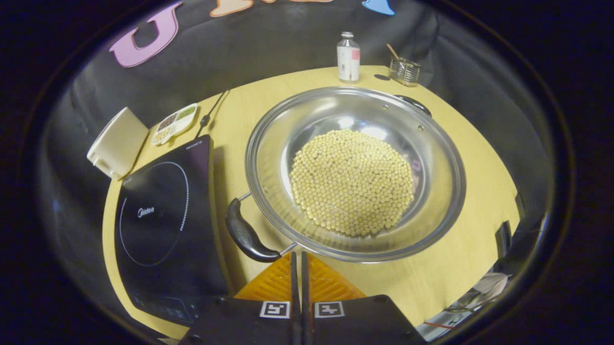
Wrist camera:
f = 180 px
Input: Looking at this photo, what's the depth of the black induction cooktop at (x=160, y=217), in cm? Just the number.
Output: 16.6
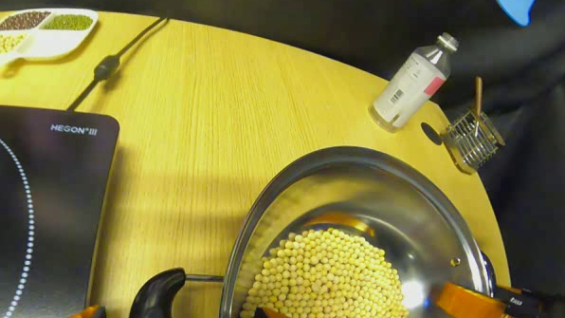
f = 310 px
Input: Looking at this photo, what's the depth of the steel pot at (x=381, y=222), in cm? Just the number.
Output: 26.2
